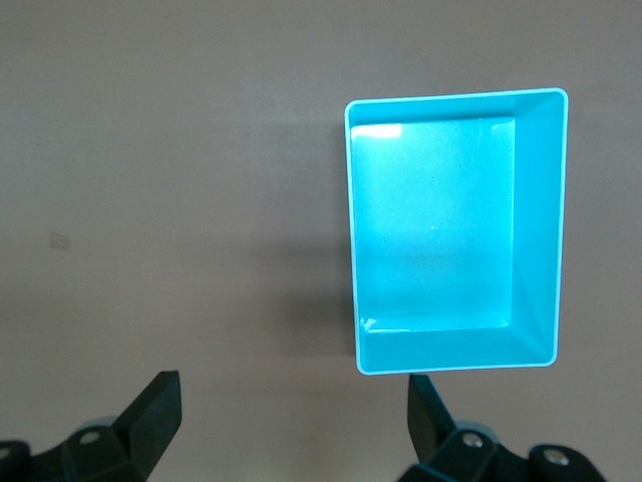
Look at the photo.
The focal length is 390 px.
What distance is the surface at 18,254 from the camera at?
Around 0.557 m.
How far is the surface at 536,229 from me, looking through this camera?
Around 0.482 m.
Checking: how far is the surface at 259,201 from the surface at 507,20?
Around 0.399 m.
